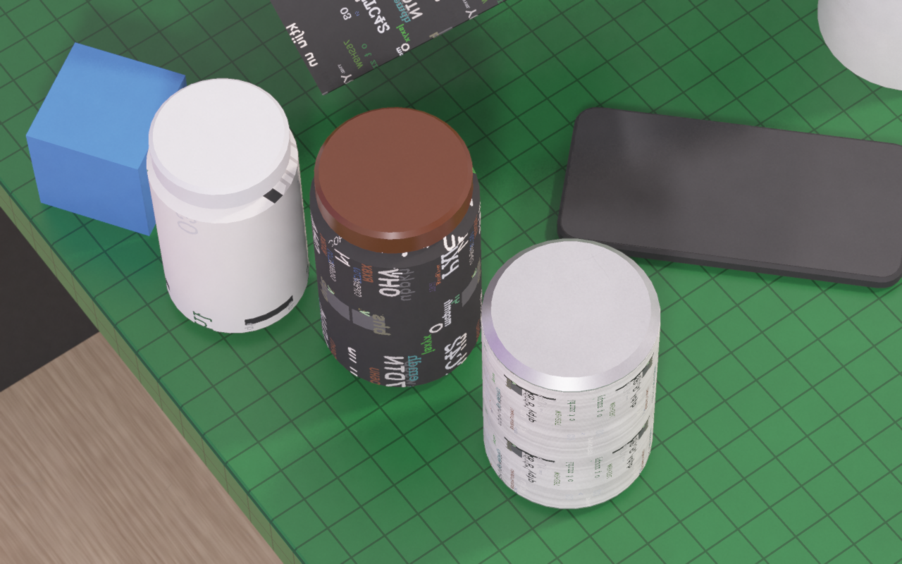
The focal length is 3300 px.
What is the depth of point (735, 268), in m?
1.498
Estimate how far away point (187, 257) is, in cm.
143.6
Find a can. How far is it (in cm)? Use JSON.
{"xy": [569, 372], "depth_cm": 134.7}
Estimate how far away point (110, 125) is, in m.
1.483
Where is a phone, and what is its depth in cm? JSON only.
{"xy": [736, 197], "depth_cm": 151.2}
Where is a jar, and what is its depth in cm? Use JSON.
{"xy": [397, 247], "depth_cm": 137.3}
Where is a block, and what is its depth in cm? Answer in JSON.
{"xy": [100, 137], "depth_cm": 148.0}
